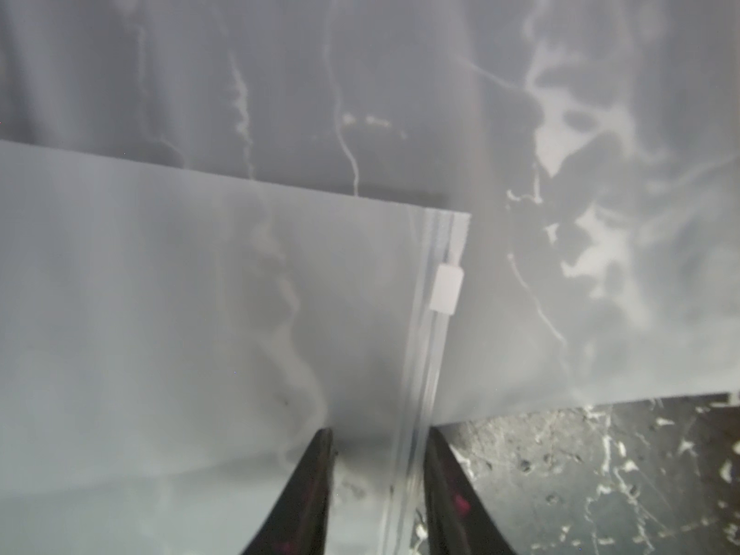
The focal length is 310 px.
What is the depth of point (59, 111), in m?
0.08
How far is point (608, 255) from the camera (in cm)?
8.8
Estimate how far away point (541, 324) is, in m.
0.09
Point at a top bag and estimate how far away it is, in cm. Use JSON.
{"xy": [185, 311], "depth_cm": 9.0}
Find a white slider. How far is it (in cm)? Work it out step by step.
Pixel: (447, 289)
Edges: (440, 313), (451, 264)
Size in the image = √((451 − 440)² + (313 − 264)²) = 50 px
Actual size ≈ 1.4 cm
Distance = focal length × actual size ÷ size in the image = 310 × 1.4 ÷ 50 = 8.7 cm
